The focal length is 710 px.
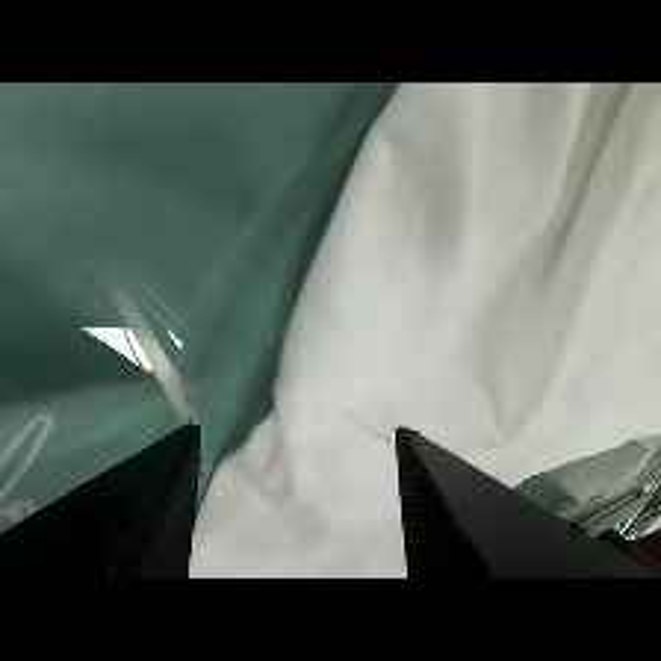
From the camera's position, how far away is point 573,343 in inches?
14.33

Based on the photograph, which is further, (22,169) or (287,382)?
(287,382)

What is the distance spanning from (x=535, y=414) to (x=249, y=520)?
0.187m

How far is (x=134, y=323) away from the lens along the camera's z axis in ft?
0.533

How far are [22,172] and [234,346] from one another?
0.078 meters

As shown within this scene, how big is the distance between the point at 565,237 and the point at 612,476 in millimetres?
439

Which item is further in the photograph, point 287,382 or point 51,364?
point 287,382

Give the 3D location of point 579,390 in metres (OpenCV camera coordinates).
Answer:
(0.160, 0.029, 0.416)

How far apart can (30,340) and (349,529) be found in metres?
0.203

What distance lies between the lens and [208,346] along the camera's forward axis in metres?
0.183

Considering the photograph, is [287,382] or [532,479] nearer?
[287,382]

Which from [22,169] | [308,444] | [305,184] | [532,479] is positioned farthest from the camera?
[532,479]

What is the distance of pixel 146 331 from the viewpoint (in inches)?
6.56

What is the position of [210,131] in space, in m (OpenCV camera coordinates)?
(-0.020, -0.043, 0.146)

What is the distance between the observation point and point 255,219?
0.552 feet

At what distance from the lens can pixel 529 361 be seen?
0.337 metres

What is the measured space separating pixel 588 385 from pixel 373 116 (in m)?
0.299

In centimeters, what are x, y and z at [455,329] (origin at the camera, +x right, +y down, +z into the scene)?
(5.6, -0.5, 27.1)

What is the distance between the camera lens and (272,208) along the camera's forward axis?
0.170 m

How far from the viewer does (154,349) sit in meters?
0.172

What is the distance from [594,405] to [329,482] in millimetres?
248

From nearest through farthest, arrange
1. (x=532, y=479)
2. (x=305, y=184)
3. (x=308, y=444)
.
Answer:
1. (x=305, y=184)
2. (x=308, y=444)
3. (x=532, y=479)

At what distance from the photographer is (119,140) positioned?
134 millimetres
